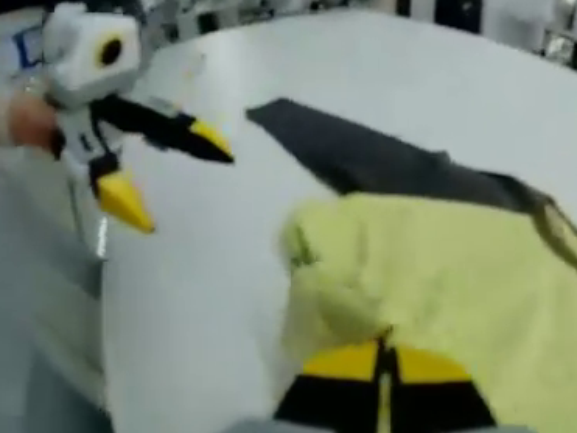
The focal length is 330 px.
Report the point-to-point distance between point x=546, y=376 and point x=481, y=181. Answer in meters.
0.227 m

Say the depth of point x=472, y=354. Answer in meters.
0.181 m

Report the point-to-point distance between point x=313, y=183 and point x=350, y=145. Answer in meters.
0.088 m

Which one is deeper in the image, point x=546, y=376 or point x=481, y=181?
point x=481, y=181

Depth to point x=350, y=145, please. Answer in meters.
0.409 m

